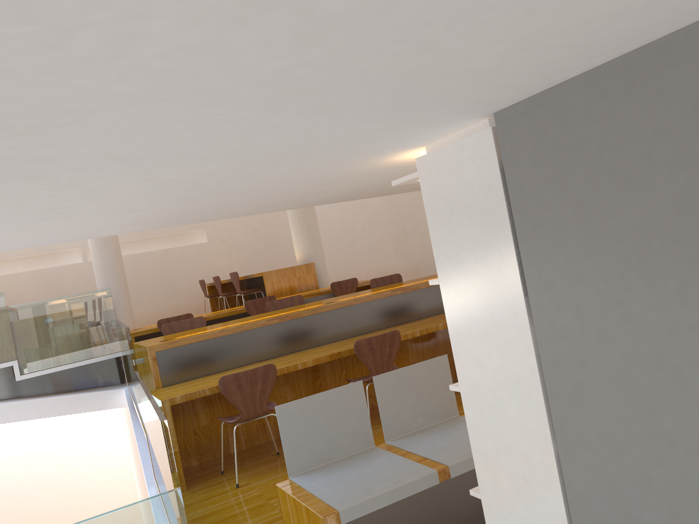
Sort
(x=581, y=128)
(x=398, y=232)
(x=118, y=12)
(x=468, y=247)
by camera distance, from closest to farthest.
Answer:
(x=118, y=12)
(x=581, y=128)
(x=468, y=247)
(x=398, y=232)

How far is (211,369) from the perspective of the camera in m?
4.54

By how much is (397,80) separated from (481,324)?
85 centimetres

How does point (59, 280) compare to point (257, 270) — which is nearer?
point (59, 280)

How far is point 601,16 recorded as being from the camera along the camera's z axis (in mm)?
900

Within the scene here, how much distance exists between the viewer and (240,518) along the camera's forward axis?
3.27 m

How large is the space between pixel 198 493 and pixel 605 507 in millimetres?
2972

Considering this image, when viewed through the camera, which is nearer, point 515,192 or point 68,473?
point 515,192

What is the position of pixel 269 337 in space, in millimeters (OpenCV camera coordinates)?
(-627, 594, 4770)

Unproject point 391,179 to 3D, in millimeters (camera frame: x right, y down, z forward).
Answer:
(172, -337, 2483)

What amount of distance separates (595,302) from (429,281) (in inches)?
24.1

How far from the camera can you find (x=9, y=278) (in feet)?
32.6

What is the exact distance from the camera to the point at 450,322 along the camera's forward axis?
5.89ft

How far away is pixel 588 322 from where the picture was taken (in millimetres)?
1339

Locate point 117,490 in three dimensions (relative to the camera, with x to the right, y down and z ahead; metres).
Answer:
(-4.00, 3.93, 10.42)

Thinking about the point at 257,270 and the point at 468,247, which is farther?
the point at 257,270

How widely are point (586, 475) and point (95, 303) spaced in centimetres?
669

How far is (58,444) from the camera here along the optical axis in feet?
33.1

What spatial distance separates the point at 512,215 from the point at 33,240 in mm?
1698

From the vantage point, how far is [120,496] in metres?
10.4

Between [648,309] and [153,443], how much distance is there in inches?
115

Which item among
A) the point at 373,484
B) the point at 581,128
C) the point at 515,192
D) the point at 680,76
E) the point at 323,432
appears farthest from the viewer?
the point at 323,432

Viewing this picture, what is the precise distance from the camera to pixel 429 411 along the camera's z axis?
3.11m
